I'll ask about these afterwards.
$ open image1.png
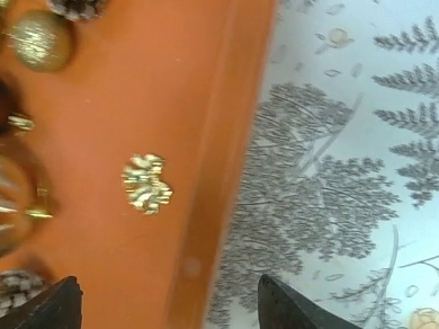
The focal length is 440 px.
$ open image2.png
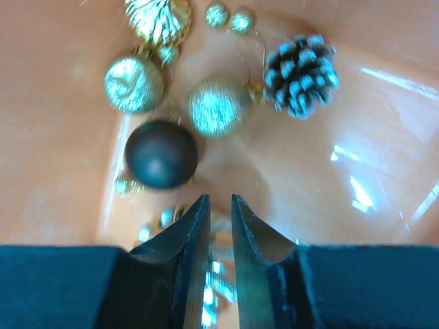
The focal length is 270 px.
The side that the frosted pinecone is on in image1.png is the left.
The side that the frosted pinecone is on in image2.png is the right.
